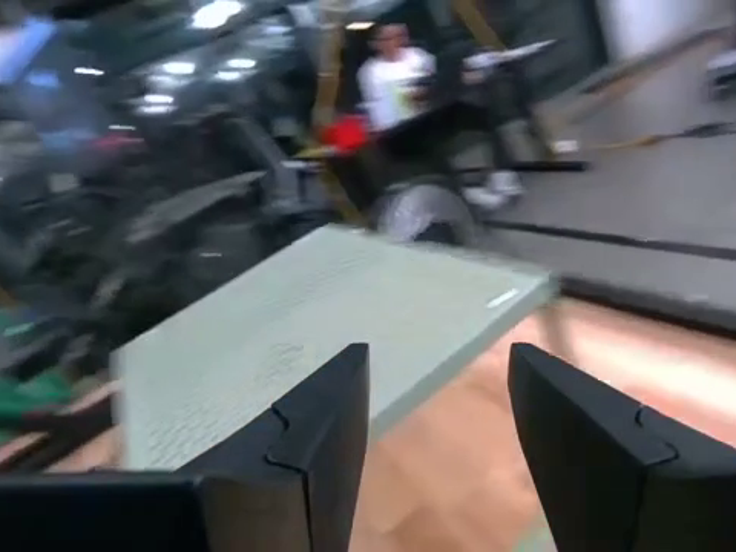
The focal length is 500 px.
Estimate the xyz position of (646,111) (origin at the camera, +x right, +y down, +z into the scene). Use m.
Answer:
(1.937, -1.148, 3.329)

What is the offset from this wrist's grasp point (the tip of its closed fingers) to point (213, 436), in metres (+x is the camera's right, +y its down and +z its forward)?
(-0.097, 0.064, 0.153)

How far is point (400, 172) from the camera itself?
2962mm

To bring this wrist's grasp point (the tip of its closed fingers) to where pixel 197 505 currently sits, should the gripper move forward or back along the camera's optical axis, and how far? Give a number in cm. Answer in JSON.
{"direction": "back", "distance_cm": 7.3}

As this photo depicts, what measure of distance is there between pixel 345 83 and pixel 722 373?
11.890ft

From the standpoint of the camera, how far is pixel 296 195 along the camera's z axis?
327.6 cm

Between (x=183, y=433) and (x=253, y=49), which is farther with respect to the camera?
(x=253, y=49)

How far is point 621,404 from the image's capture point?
72 mm

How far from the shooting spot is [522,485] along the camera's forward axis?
1.085 ft

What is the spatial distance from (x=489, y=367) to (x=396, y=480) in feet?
0.450

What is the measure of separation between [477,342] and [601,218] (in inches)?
97.93

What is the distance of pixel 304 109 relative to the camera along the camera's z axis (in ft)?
12.698

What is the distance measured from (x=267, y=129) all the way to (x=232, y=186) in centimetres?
249.3

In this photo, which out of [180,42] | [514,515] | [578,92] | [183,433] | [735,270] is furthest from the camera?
[578,92]

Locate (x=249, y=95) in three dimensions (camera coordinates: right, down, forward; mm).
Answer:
(-874, -1332, 3730)

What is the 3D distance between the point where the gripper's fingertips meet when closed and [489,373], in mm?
358

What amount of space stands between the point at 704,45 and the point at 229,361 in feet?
15.923

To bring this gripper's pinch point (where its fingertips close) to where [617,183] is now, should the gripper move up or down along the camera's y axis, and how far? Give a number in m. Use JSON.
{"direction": "up", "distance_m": 0.540}

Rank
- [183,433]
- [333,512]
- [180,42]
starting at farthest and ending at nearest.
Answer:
[180,42] > [183,433] > [333,512]

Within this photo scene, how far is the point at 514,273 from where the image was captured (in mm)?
270

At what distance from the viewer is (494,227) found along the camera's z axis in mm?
2942

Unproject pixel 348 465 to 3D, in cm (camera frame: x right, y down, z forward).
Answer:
(-0.3, 3.1, 8.1)

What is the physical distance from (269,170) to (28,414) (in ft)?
9.753

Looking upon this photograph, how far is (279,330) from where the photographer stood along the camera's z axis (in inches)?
13.65

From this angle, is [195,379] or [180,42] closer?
[195,379]

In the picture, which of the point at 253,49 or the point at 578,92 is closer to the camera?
the point at 253,49

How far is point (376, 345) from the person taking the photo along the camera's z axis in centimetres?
27.0
